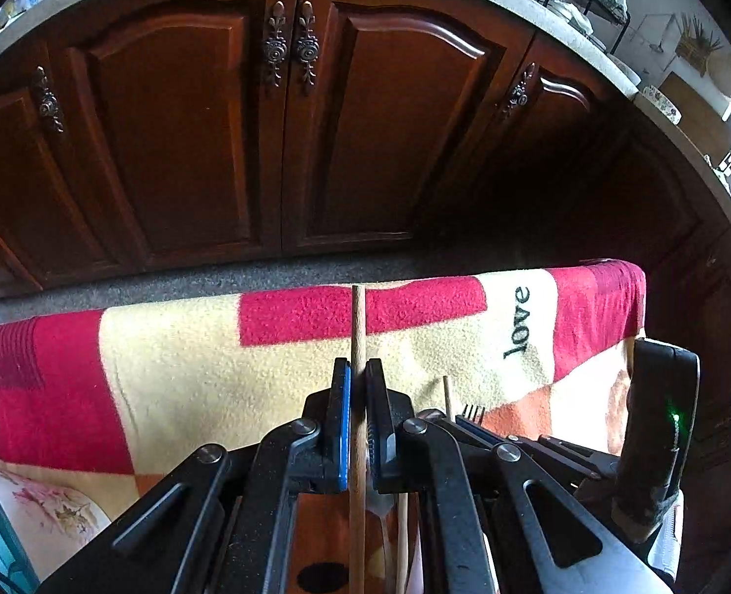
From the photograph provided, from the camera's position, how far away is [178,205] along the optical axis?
0.51 metres

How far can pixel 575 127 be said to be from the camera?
0.52m

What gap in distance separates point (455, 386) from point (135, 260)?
768mm

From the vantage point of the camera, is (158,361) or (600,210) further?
(600,210)

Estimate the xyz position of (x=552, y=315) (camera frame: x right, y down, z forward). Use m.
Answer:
(0.160, 0.016, 0.225)

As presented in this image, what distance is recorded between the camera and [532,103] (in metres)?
0.46

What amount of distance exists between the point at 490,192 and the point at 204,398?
766 millimetres

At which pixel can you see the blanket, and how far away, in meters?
[172, 348], 0.143 meters

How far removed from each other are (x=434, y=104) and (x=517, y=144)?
0.25 metres

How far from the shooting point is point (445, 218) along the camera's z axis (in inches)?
30.24

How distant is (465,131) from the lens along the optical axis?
523 millimetres

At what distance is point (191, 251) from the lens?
0.65 metres

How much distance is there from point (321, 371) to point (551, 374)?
7.88 inches

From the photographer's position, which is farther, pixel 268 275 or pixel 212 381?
pixel 268 275

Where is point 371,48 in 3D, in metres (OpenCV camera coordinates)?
(0.014, -0.373, 0.343)

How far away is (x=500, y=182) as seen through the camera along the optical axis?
67.5 centimetres

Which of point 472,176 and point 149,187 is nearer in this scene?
point 149,187

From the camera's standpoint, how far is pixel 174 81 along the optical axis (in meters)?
0.29
